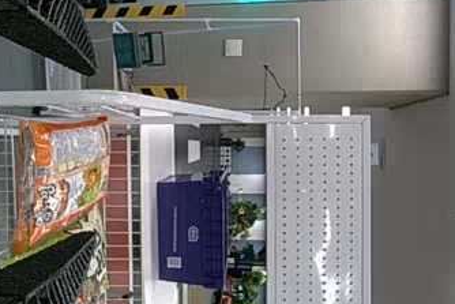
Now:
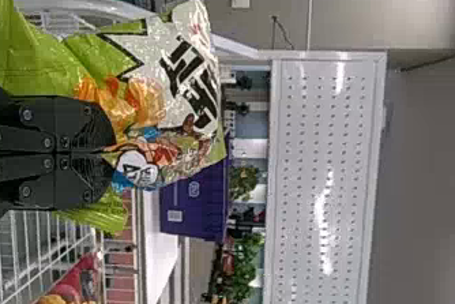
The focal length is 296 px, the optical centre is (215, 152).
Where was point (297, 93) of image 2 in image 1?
[291, 153]
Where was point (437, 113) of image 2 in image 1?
[428, 150]
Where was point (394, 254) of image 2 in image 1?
[399, 293]
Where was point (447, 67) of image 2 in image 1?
[432, 106]
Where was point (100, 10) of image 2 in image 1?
[114, 102]
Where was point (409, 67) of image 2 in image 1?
[397, 105]
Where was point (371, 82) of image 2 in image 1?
[358, 142]
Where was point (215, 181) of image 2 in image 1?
[215, 224]
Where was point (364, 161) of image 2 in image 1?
[357, 215]
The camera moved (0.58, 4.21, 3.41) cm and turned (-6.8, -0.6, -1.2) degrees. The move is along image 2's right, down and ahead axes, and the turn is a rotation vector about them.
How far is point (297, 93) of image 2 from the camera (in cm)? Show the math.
In image 1: (291, 153)
Lens distortion: small
Corrected for the turn = (291, 153) rotated by (6.8, 0.6, 1.2) degrees = (295, 119)
Parallax in y = 119 - 93 = 26 px
Pixels from centre = 119 - 152 = -33 px
Depth = (focal length * move down - pixels from centre * move ahead) / parallax = (296 * 4.21 - (-33) * 3.41) / 26 = (1246.16 - (-112.53)) / 26 = 1358.69 / 26 = 52.3 cm
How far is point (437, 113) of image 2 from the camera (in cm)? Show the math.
In image 1: (428, 150)
Lens distortion: small
Corrected for the turn = (428, 150) rotated by (6.8, 0.6, 1.2) degrees = (435, 119)
Parallax in y = 119 - 113 = 6 px, too small to triangulate
Depth by eye ≈ 226.0 cm
